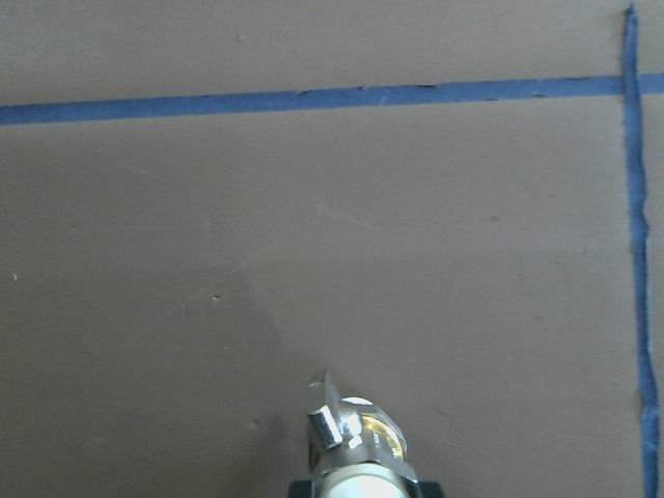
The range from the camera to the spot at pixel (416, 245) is 0.242 m.
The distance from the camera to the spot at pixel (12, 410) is 0.241 m.
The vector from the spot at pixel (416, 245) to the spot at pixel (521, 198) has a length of 0.058 m.
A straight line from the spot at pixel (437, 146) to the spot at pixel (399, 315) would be 0.087 m long.
